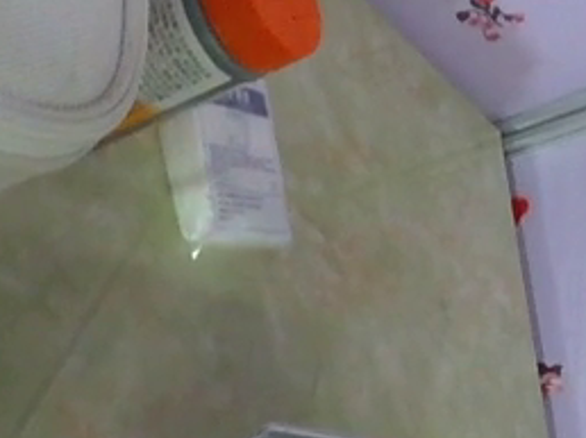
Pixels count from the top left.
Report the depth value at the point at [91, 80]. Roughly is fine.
Approx. 25 cm
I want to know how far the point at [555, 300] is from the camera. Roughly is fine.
Approx. 84 cm
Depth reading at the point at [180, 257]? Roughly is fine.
Approx. 41 cm
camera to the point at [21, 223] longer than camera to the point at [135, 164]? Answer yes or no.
No
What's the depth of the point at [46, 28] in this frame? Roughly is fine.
Approx. 24 cm
